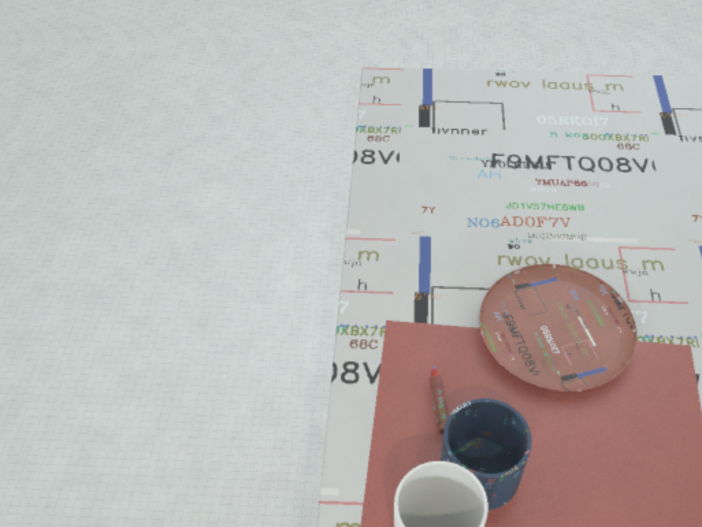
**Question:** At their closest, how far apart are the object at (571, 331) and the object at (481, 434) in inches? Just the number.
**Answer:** 3.1

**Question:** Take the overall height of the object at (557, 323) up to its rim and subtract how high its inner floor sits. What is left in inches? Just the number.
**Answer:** 0.4

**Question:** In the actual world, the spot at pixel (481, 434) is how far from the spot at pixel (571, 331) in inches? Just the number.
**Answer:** 7.5

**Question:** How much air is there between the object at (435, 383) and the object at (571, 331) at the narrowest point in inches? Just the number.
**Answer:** 2.7

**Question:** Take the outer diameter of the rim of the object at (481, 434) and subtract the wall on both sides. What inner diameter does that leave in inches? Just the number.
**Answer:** 3.2

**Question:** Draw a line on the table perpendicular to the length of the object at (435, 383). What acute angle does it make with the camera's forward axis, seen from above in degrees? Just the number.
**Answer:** 85

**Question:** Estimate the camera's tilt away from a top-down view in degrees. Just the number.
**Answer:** 40

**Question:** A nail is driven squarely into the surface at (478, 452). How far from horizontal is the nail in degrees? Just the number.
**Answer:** 90

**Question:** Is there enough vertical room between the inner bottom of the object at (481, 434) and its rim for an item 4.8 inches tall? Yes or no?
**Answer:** no

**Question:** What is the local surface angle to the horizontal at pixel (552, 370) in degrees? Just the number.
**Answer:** 0

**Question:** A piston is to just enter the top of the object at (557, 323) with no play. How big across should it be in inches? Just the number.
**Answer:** 7.5

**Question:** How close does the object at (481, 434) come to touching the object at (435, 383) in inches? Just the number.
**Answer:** 0.4

